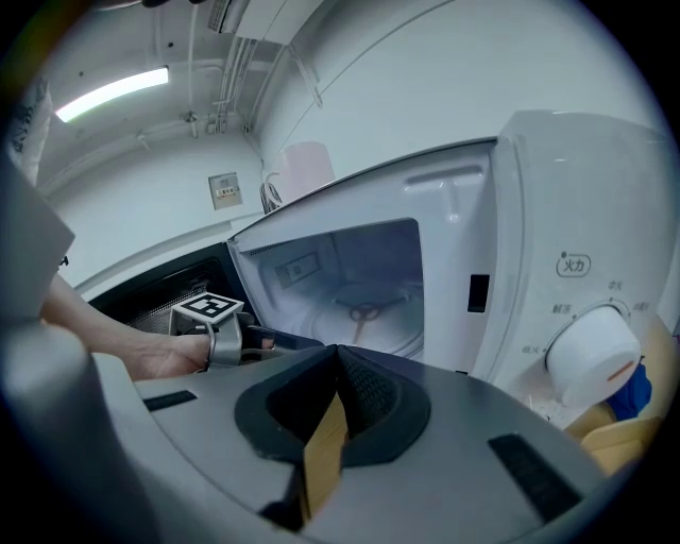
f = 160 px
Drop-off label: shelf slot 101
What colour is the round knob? White with an orange-red mark
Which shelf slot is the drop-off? The drop-off is shelf slot 101.
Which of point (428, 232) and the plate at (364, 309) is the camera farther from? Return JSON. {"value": "plate at (364, 309)"}
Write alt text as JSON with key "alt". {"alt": "Fisheye view past a gripper of an open white microwave, with a hand and a square black-and-white marker at the left"}
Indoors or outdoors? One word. Indoors
